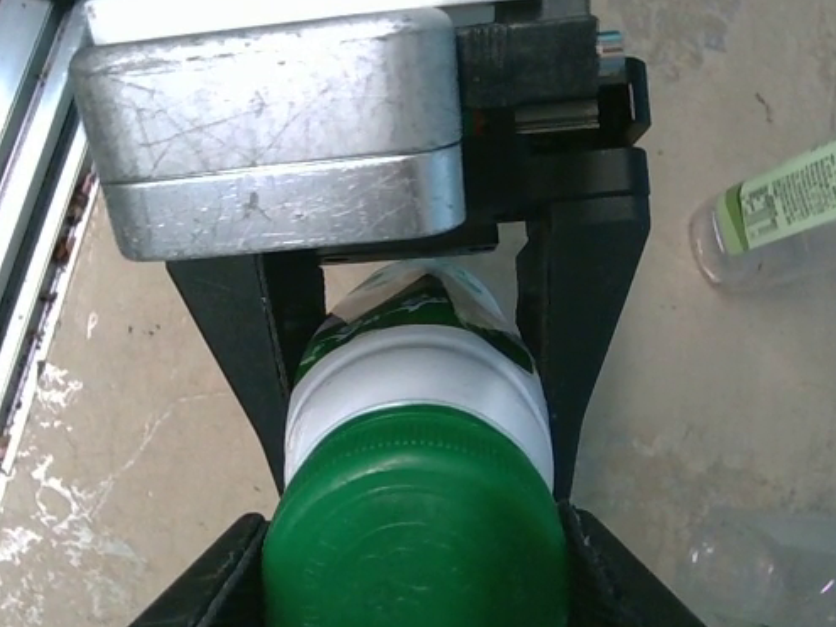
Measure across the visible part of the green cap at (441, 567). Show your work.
Real size ≈ 3.7 cm
Endpoints: (264, 567), (564, 567)
Apparent size = 564 − 264 = 300 px
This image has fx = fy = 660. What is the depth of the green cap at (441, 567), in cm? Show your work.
Depth = focal length × real size ÷ apparent size = 660 × 3.7 ÷ 300 = 8.1 cm
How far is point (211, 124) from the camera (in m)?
0.068
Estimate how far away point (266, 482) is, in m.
0.304
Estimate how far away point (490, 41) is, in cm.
7.3
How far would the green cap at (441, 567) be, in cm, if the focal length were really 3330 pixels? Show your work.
Depth = focal length × real size ÷ apparent size = 3330 × 3.7 ÷ 300 = 41.1 cm
